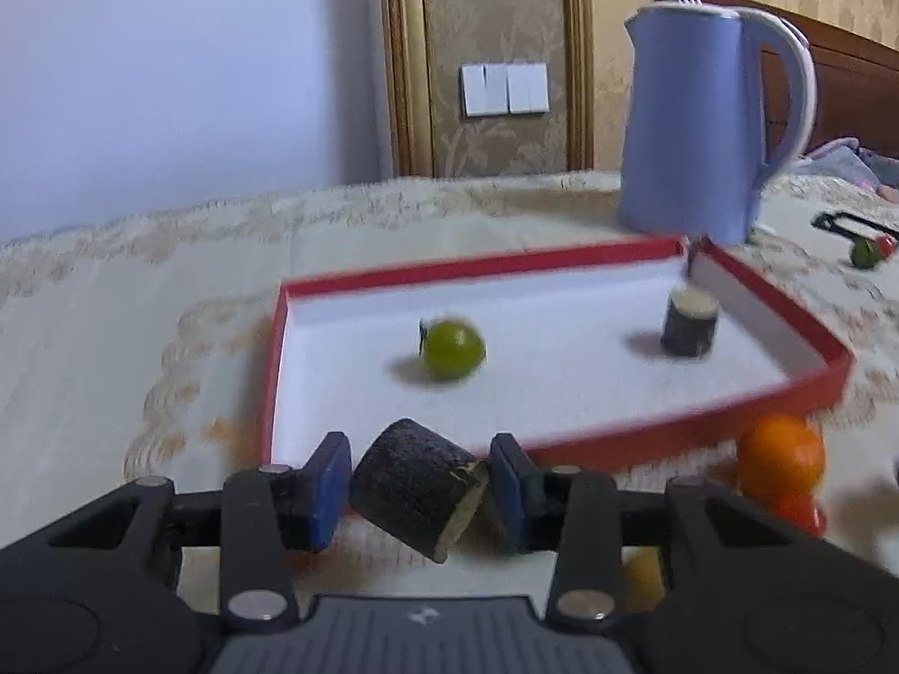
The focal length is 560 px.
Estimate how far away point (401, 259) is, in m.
0.486
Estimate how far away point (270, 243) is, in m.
0.540
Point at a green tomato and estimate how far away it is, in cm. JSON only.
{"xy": [452, 346], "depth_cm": 30.0}
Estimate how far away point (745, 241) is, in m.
0.496
